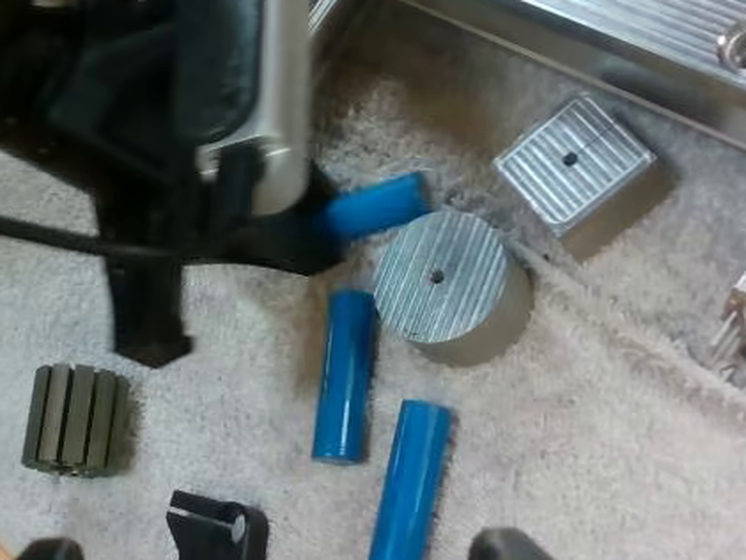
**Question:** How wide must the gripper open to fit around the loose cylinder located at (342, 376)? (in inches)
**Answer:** 0.7 in

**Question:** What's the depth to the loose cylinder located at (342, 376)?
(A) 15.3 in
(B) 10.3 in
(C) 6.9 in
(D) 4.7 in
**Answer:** (A)

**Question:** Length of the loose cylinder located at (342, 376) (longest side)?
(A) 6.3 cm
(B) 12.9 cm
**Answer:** (A)

